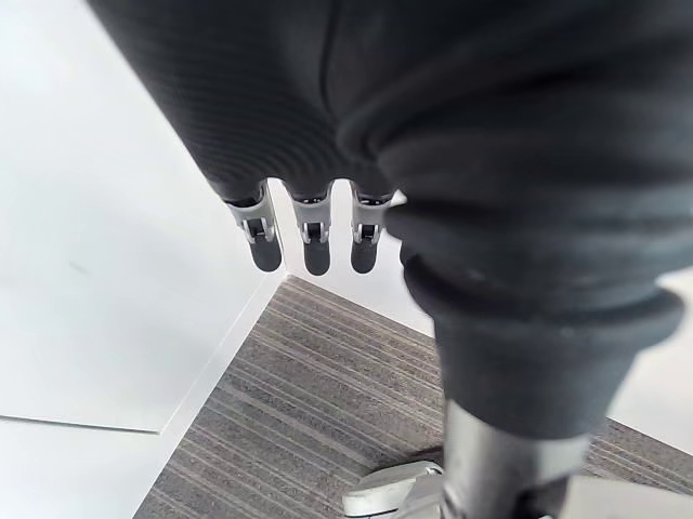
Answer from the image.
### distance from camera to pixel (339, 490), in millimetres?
Its depth is about 550 mm.

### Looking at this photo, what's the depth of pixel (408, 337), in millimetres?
It's roughly 654 mm from the lens.

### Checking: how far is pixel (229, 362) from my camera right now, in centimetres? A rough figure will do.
Pixel (229, 362) sits about 62 cm away.

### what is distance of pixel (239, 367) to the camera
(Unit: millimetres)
Pixel (239, 367) sits about 622 mm away.

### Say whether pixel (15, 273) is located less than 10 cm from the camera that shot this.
no

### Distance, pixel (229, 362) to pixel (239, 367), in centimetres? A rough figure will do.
About 2 cm.

